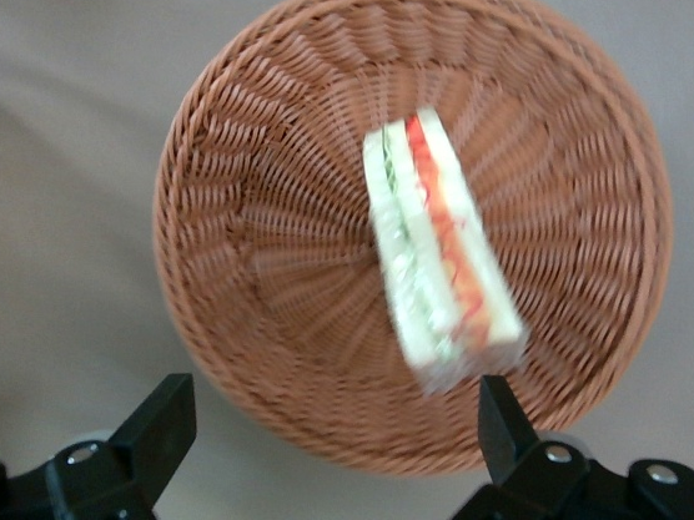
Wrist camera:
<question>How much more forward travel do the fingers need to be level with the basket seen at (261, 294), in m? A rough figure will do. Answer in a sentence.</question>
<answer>Along the tool axis, the basket seen at (261, 294) sits beyond the tool tip by 0.17m.</answer>
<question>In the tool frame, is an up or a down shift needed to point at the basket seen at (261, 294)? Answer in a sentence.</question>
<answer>In the gripper's frame, pointing straight at the basket seen at (261, 294) requires the gripper to move down.</answer>
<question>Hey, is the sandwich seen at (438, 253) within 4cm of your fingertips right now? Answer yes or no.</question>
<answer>No</answer>
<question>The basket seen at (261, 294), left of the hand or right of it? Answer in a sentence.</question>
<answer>Relative to the gripper, the basket seen at (261, 294) is on the left.</answer>
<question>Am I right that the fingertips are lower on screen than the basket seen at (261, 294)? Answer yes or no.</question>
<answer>Yes.</answer>
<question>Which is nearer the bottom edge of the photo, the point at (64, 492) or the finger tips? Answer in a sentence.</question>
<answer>The point at (64, 492) is nearer the bottom of the photo than the finger tips.</answer>
